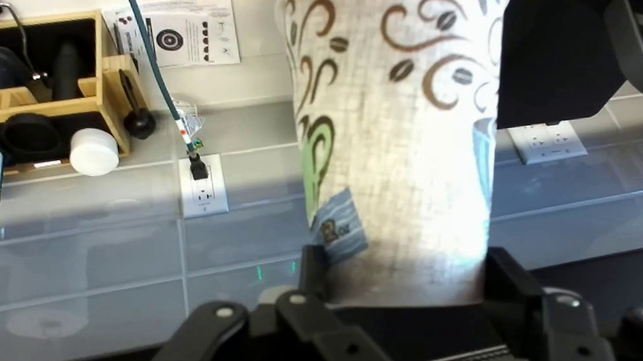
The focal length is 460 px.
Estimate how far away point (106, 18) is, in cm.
73.1
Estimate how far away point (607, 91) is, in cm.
65.4
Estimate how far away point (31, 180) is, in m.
0.723
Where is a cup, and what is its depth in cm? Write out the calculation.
Location: (401, 155)
Edges: (301, 152), (494, 152)
Size in pixels = 494 - 301 = 193 px
True size ~ 6.3 cm
Distance from the camera = focal length * true size / size in pixels = 460 * 6.3 / 193 = 15.0 cm
